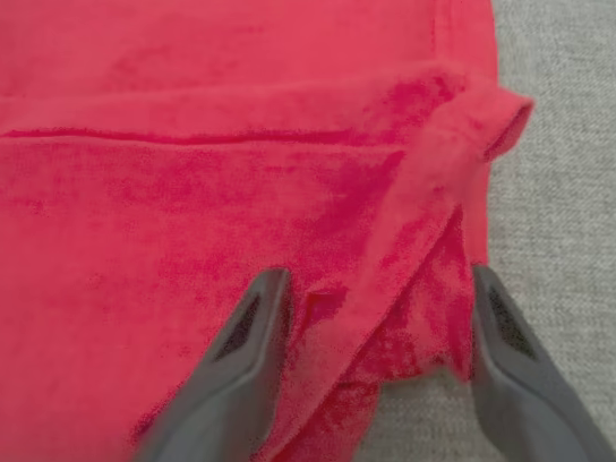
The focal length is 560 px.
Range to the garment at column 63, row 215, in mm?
125
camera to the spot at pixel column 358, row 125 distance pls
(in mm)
127
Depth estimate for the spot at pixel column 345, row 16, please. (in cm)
15.9
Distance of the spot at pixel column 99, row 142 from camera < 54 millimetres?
no
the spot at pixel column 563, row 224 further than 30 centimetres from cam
no
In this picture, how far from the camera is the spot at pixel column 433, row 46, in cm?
14.7
